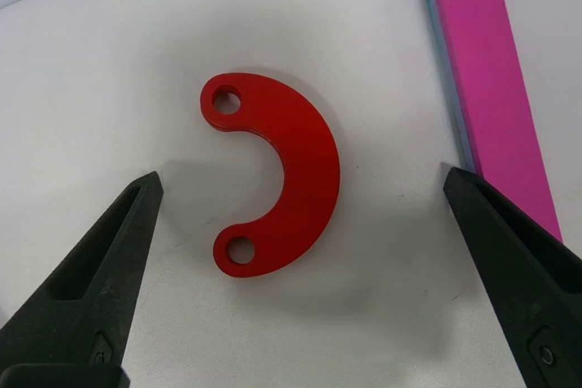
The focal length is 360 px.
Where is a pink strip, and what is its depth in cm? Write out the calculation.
Location: (474, 20)
Edges: (466, 128), (530, 112)
Apparent size = √((530 − 466)² + (128 − 112)²) = 66 px
Actual size ≈ 2.1 cm
Distance = focal length × actual size ÷ apparent size = 360 × 2.1 ÷ 66 = 11.5 cm
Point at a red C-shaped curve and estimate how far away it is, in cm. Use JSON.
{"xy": [277, 115], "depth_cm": 12.0}
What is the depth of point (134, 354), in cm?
12.5
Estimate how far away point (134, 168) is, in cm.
12.8
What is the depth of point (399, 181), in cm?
12.4
